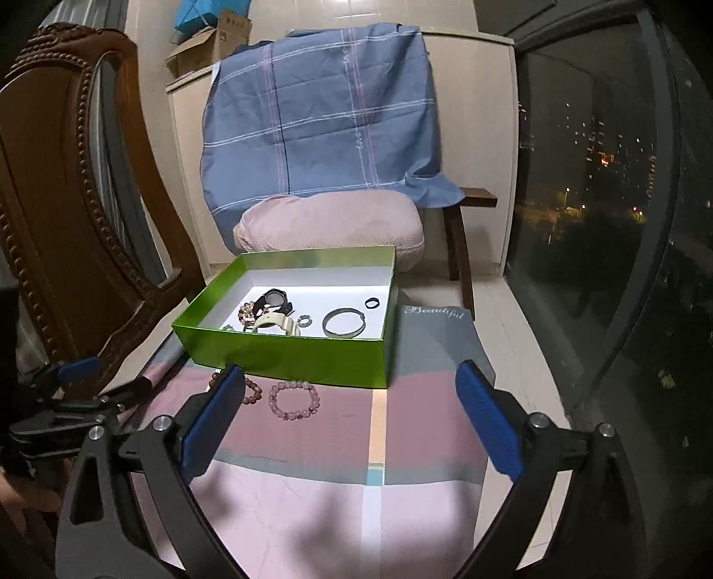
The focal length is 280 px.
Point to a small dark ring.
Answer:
(372, 303)

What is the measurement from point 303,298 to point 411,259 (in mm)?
194

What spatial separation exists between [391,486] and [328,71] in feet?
3.81

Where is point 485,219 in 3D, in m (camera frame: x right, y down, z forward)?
(0.571, -0.303, 1.064)

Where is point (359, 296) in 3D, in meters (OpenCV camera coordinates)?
(0.011, 0.012, 0.426)

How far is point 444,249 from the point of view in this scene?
45.72 inches

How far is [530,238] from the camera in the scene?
93.9 centimetres

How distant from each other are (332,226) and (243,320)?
0.765ft

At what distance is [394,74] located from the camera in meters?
0.77

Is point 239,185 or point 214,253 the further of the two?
point 214,253

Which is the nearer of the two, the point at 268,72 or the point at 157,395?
the point at 157,395

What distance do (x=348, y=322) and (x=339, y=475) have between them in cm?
21.4

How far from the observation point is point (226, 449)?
22.5 cm

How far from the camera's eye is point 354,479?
0.20 meters

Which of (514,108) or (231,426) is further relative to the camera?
(514,108)

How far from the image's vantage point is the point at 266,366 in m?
0.29

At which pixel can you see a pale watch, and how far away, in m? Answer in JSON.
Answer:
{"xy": [277, 320], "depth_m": 0.305}

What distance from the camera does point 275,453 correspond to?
0.734ft

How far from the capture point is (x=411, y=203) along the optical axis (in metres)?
0.64

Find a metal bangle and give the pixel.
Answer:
(344, 321)
